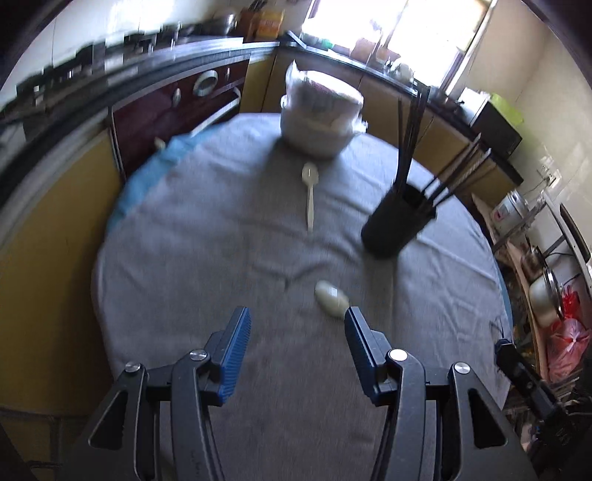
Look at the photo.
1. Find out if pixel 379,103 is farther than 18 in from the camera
Yep.
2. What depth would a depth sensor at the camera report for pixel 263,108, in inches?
~39.7 in.
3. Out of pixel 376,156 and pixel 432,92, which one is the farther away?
Pixel 432,92.
